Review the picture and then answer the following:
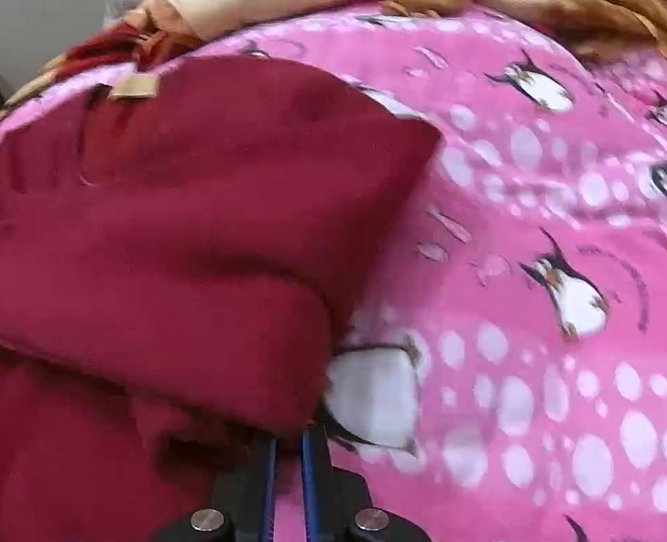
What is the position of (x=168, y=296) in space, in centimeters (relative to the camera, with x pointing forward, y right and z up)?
(15.3, -6.3, -0.9)

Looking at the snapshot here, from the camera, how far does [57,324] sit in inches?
6.26

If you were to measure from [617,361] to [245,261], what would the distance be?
0.161 meters

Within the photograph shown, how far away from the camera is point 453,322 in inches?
6.32

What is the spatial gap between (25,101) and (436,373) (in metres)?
0.532

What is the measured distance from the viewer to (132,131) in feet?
0.828

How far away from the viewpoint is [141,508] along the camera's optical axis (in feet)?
0.428

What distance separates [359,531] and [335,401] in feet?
0.283

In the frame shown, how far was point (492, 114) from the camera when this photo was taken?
219 millimetres

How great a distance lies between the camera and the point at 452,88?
0.755ft

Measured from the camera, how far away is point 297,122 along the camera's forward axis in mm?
196

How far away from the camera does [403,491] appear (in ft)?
0.434

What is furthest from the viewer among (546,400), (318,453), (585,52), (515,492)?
(585,52)

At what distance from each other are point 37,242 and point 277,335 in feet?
0.584

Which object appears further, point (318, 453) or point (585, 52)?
point (585, 52)

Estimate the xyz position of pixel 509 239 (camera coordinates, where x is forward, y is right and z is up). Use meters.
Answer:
(0.190, 0.084, 0.017)

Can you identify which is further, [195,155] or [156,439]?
[195,155]

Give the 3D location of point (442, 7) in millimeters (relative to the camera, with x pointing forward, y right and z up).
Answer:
(289, 93, 217)

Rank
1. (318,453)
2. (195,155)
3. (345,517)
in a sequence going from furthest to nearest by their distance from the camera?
(195,155), (318,453), (345,517)

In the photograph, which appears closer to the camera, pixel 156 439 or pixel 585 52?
pixel 156 439

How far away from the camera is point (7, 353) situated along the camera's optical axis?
19.2cm

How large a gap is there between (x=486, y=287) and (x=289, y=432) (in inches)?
3.93

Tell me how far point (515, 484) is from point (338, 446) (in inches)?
2.77
